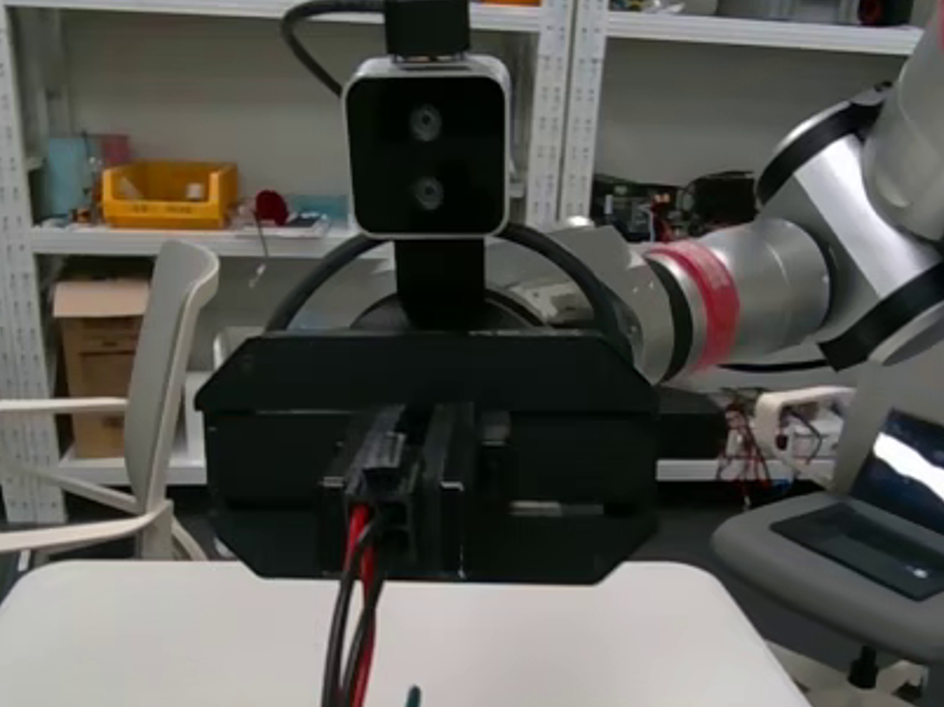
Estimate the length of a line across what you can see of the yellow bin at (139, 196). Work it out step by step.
True span ≈ 37.6 cm
Opposite edges: (104, 194), (236, 194)
Apparent span = 236 - 104 = 132 px
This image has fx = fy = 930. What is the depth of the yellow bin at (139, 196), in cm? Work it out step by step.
Depth = focal length * true span / apparent span = 930 * 37.6 / 132 = 264.9 cm
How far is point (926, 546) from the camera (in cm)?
164.3
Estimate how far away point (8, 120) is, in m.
2.284
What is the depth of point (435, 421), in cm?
21.8
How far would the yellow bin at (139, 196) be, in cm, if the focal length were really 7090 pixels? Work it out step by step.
Depth = focal length * true span / apparent span = 7090 * 37.6 / 132 = 2019.6 cm
